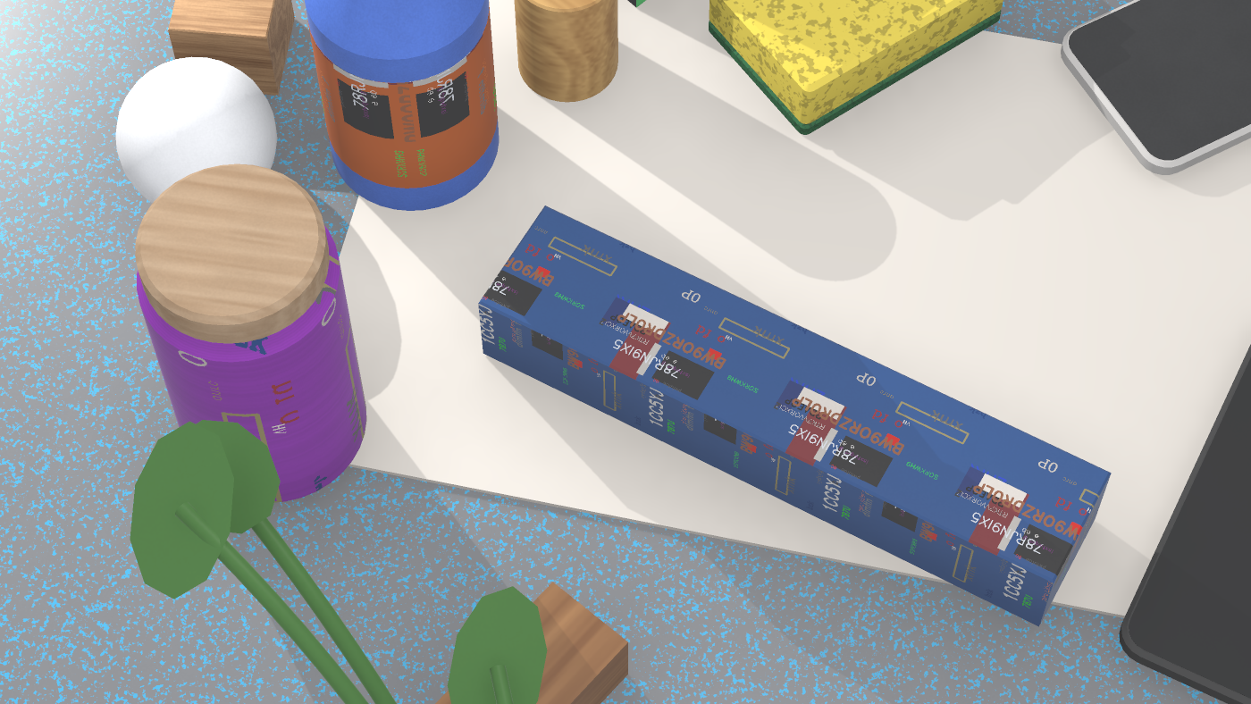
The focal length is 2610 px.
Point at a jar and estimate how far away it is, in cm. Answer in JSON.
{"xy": [254, 318], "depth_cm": 78.5}
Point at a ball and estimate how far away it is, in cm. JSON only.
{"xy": [192, 123], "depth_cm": 90.4}
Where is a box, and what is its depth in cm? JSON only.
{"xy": [793, 414], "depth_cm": 86.5}
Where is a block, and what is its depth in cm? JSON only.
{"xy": [236, 36], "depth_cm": 94.5}
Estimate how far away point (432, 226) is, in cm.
94.4
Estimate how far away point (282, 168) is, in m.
0.959
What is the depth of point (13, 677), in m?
0.860
